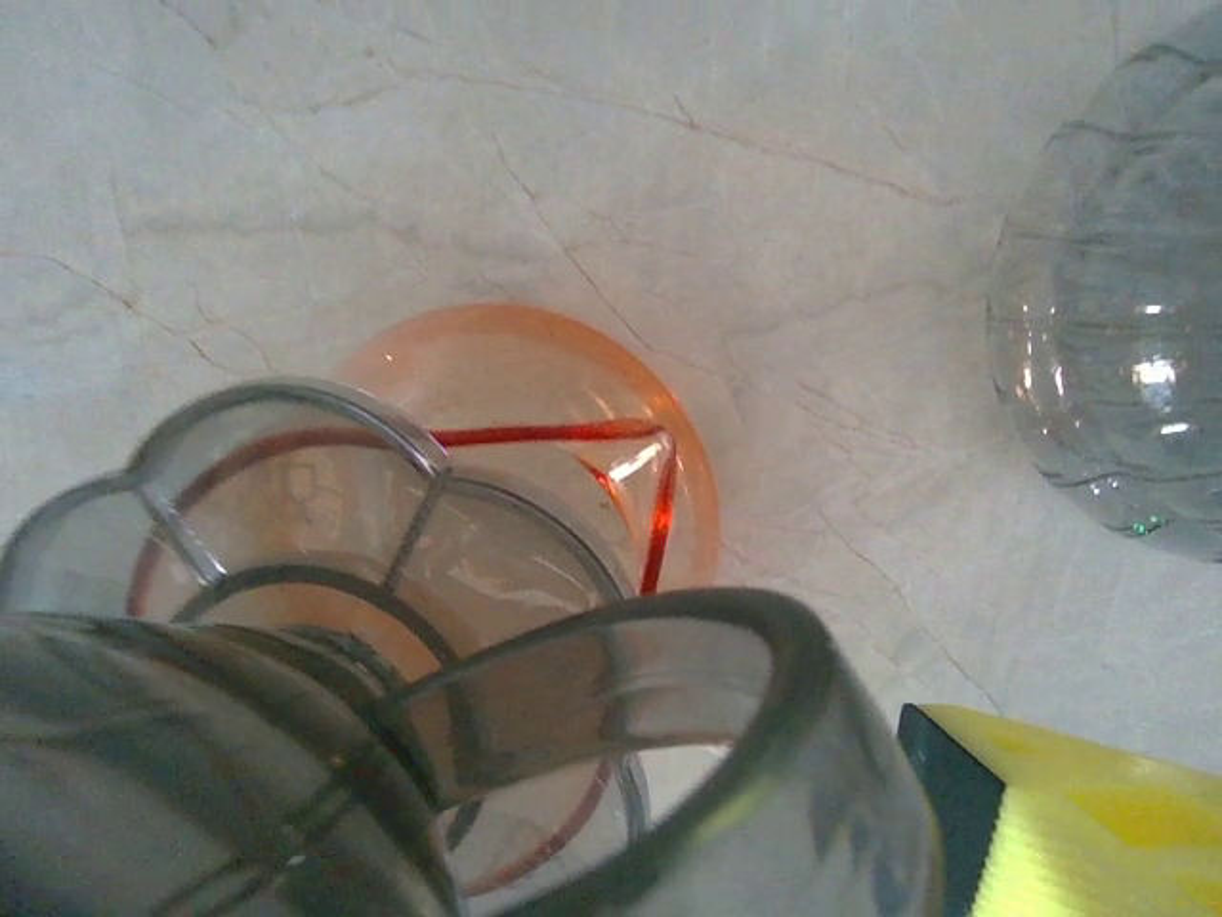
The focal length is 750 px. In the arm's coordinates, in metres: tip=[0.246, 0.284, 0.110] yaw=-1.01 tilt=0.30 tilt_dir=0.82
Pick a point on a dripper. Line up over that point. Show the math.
Dripper: at (289, 480)
Going straight down, the gripper lands at: (642, 538)
Error right in the image ~ -0.043 m
Error up in the image ~ 0.032 m
Image right, in the arm's axes = (cos(yaw), sin(yaw)) = (cos(-1.01), sin(-1.01)) = (0.532, -0.847)
Image up, in the arm's axes = (-sin(yaw), cos(yaw)) = (0.847, 0.532)
Move = error right * image right + error up * image up = -0.043 * (0.532, -0.847) + 0.032 * (0.847, 0.532) = (0.004, 0.053) m
Target = tip + move = (0.246, 0.284) + (0.004, 0.053) = (0.250, 0.337) m
Length of the move = sqrt(0.004**2 + 0.053**2) = 0.053 m
Lined up to begin with (within 0.02 m)? 0.053 >= 0.02, so no
